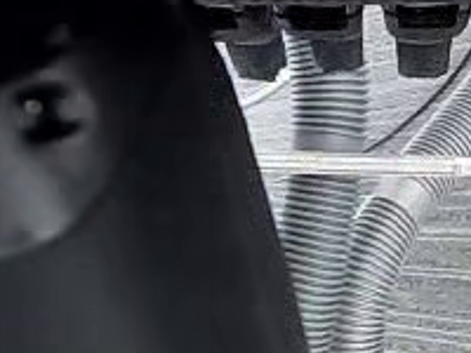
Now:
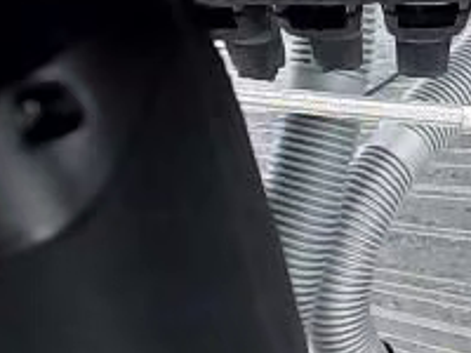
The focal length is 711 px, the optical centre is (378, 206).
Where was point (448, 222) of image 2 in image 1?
[465, 263]
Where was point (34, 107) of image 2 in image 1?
on the gripper
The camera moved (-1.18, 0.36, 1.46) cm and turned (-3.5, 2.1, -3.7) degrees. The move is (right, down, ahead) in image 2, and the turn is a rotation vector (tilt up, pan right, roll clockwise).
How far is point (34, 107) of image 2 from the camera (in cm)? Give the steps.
Same point in image 1: it moves with the camera, so can't triangulate
Estimated depth ≈ 4.6 cm
